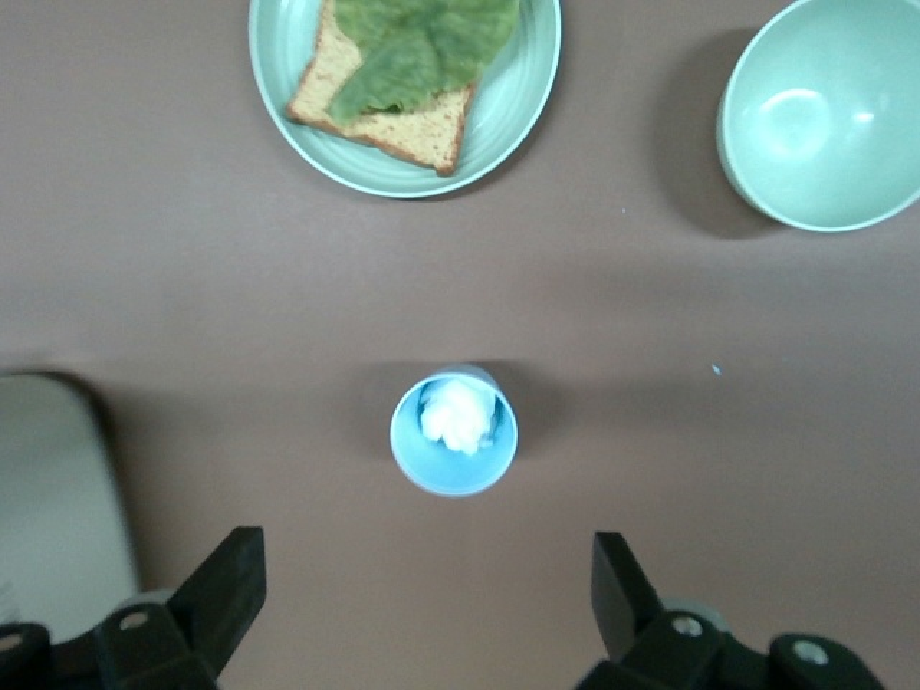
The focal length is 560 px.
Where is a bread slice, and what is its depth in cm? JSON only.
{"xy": [426, 135], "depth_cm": 36.2}
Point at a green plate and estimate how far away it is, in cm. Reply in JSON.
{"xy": [515, 86], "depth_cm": 37.0}
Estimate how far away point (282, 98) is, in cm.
36.9
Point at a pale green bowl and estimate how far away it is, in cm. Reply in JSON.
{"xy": [820, 111], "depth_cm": 35.8}
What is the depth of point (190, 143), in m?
0.396
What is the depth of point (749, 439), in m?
0.412
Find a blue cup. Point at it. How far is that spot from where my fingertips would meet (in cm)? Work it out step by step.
Where the fingertips would meet: at (429, 561), depth ≈ 16.4 cm
Blue cup: at (449, 473), depth ≈ 36.8 cm
Ahead = object depth − fingertip depth = 36.8 − 16.4 = 20.4 cm
Right of the fingertips ≈ 0.0 cm
Down from the fingertips ≈ 1.9 cm
Distance = √(ahead² + right² + down²) = √(20.4² + 0.0² + 1.9²) = 20.5 cm
